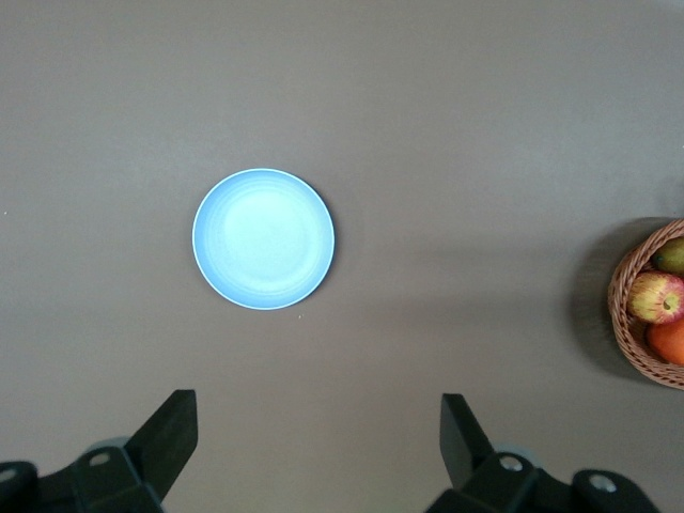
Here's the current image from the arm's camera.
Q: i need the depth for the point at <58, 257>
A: 606 mm.
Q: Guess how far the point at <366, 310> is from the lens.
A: 614 mm.
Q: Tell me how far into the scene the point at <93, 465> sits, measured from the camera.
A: 101 mm.
